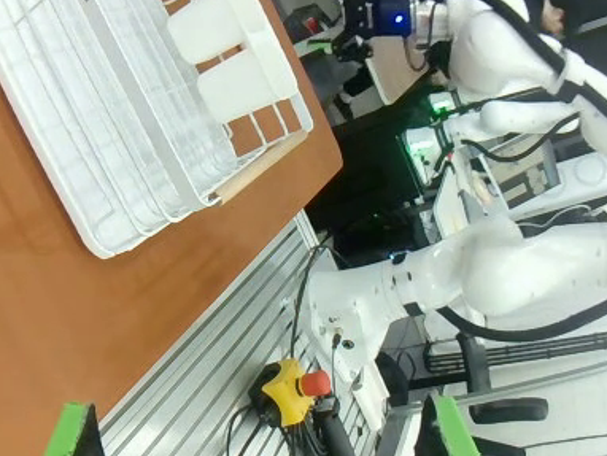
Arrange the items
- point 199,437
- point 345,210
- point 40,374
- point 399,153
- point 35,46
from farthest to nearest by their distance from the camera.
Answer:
point 345,210 → point 399,153 → point 199,437 → point 35,46 → point 40,374

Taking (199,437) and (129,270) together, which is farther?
(199,437)

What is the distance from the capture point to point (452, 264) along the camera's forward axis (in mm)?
965

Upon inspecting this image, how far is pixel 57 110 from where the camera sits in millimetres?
517

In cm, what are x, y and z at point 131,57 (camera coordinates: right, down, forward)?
(-20.3, -20.6, 64.9)

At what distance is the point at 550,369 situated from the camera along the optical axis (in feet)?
8.96

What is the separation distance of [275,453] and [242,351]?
165mm

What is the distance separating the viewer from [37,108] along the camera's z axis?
0.49 m

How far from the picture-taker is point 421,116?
226.1cm

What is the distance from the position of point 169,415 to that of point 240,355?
0.18 m

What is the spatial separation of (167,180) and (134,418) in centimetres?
27.6

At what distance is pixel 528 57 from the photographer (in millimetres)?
725

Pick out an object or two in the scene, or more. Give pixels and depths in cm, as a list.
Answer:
- rack (121, 73): 43.0 cm

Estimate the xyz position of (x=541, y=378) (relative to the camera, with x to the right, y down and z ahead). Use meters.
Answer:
(1.220, 0.749, 2.699)

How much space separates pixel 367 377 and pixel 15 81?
83.2cm

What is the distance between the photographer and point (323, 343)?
3.212ft

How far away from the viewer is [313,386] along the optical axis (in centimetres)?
83.0

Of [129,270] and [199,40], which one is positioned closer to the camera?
[129,270]
